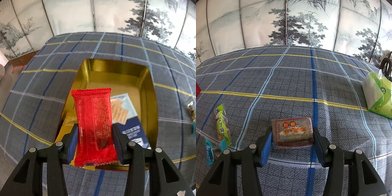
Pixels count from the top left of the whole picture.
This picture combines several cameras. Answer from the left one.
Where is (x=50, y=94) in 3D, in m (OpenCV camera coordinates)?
(-0.134, -0.011, 0.239)

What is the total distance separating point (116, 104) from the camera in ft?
0.505

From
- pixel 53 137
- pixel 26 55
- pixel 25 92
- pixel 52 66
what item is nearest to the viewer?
pixel 53 137

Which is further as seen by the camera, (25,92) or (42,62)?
(42,62)

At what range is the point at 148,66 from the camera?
11.06 inches

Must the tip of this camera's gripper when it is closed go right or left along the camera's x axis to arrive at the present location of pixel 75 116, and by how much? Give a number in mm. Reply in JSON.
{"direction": "left", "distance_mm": 37}

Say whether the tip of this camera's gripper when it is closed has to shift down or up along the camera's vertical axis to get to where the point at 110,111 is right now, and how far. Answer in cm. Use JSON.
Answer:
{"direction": "up", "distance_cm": 2.3}

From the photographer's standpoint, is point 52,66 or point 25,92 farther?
point 52,66

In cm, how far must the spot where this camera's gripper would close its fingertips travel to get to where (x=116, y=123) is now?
3.3

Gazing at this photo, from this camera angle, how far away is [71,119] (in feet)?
0.503

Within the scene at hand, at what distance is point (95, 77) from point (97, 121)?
169mm

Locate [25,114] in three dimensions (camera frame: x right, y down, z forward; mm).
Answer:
(-214, 46, 212)

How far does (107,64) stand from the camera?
237 mm

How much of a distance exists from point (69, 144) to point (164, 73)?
35.7cm

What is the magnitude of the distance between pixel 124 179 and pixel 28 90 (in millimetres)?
379

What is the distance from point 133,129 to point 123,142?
63 mm

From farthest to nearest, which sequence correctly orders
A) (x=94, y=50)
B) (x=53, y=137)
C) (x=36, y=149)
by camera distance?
1. (x=94, y=50)
2. (x=53, y=137)
3. (x=36, y=149)

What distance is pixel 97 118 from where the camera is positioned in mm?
116

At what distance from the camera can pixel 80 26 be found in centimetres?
78.5

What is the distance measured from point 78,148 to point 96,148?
21 mm

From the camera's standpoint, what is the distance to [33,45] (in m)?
0.979

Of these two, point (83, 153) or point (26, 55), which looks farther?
point (26, 55)

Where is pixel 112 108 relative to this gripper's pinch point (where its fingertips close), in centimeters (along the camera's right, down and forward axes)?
(2.7, -2.4, 2.0)

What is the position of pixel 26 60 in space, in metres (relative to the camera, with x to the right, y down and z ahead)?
(-1.312, -0.712, 1.223)

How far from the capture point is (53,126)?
19.4cm

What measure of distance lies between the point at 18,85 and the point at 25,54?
1.400 meters

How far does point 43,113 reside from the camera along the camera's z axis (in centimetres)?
21.1
